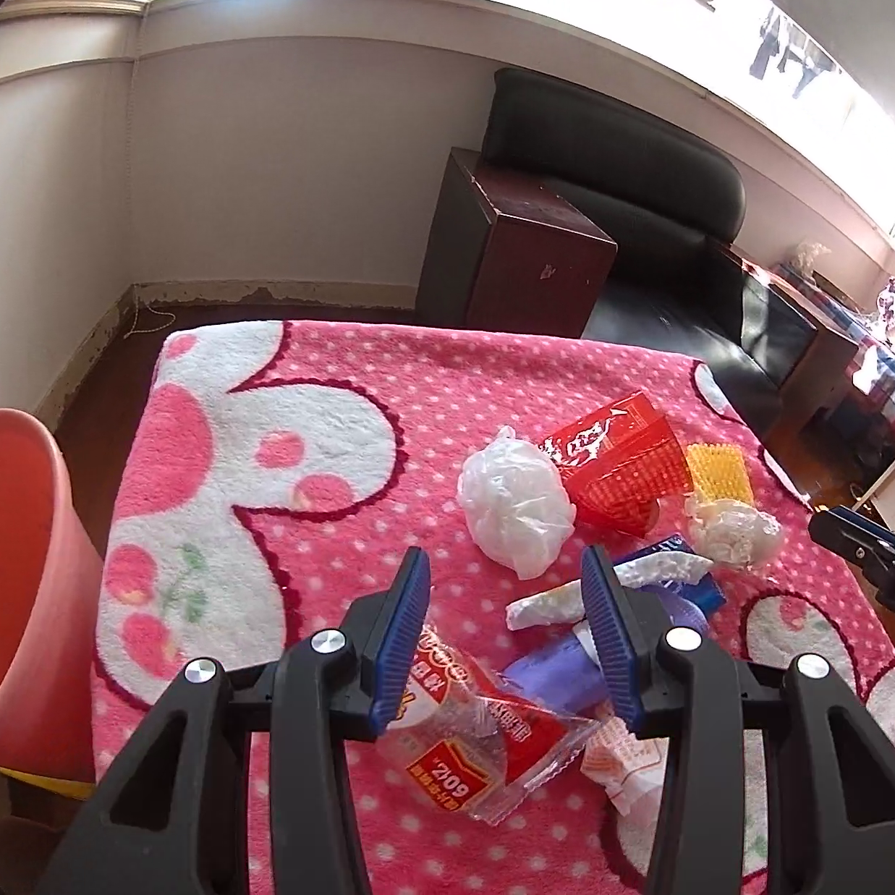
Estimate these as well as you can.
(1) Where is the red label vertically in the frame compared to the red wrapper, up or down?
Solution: Down.
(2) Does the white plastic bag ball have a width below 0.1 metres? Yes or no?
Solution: Yes.
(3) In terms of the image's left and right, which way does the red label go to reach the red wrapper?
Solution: Right.
